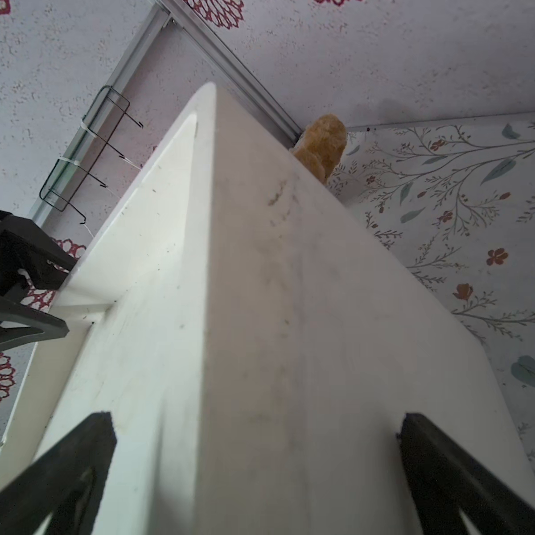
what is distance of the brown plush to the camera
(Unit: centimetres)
Depth: 44.4 cm.
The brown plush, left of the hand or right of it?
Right for the brown plush.
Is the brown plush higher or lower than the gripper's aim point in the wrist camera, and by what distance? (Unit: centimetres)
Target offset 3.1 cm up.
